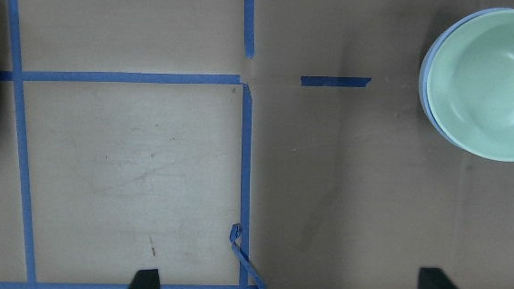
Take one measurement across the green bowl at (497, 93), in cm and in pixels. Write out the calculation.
True size ≈ 13.7 cm
Edges: (482, 10), (482, 157)
Size in the image = 157 - 10 = 147 px
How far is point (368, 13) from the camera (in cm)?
43.3
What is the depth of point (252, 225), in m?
0.470
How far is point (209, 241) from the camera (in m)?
0.472
